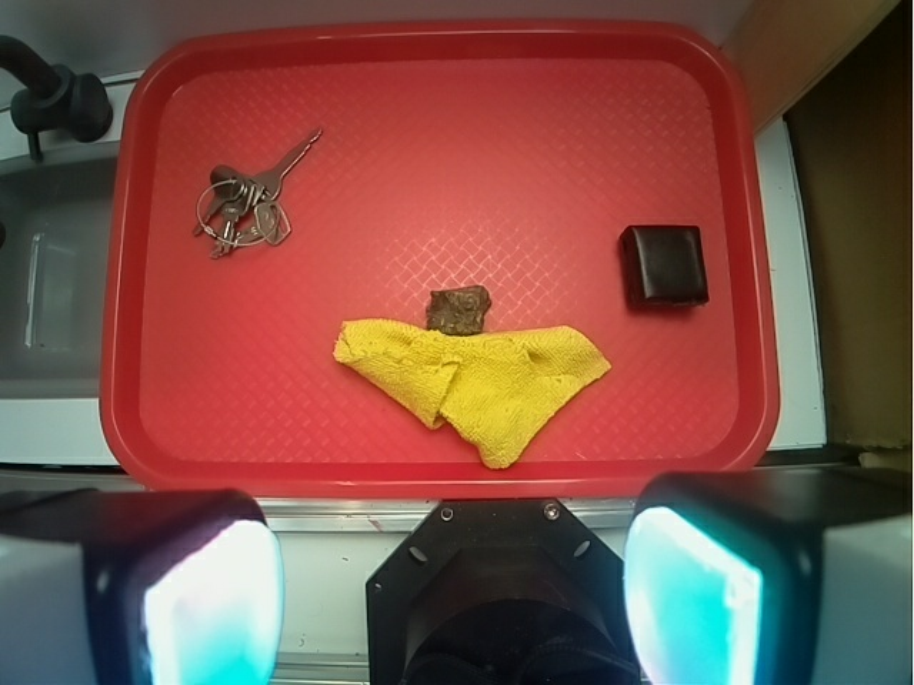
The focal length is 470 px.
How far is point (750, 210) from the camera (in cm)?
29.2
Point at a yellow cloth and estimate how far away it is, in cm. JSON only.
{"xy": [479, 374], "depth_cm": 28.6}
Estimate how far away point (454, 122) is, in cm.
31.5
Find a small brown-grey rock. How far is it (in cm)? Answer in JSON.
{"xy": [459, 310], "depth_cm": 29.3}
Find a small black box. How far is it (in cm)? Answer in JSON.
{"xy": [663, 264], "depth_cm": 28.4}
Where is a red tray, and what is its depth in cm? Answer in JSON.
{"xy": [429, 43], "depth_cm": 31.3}
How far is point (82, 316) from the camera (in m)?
0.339
